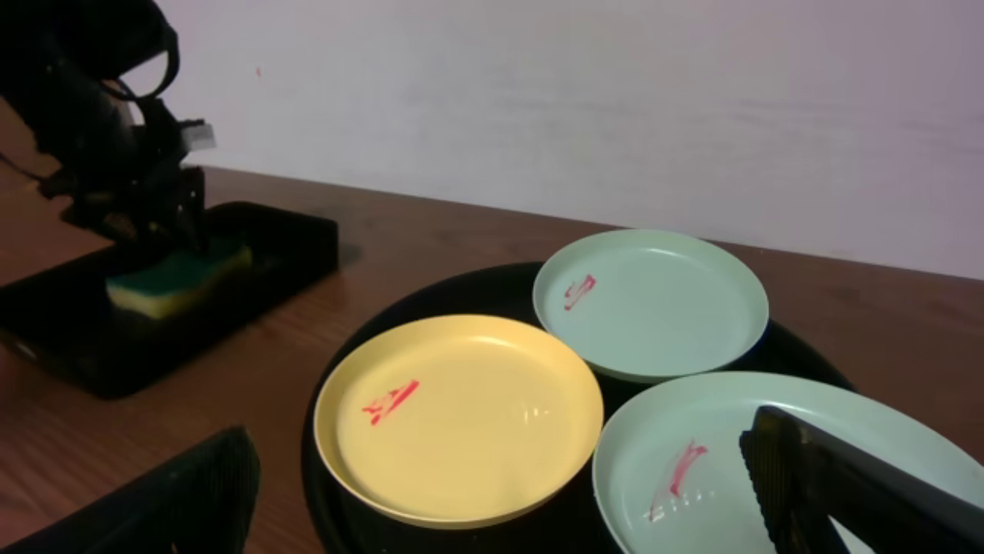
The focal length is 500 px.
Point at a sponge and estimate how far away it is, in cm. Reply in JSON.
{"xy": [159, 291], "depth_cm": 44.9}
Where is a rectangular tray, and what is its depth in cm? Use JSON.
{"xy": [94, 362], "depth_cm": 35.0}
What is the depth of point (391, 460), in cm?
30.5
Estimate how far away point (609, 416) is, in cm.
33.6
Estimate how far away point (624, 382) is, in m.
0.362
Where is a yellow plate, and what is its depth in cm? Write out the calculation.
Pixel: (458, 416)
Edge pixels: (314, 422), (601, 422)
Size in the image = 601 − 314 = 287 px
Actual size ≈ 18.3 cm
Depth = focal length × actual size / size in the image = 500 × 18.3 / 287 = 31.9 cm
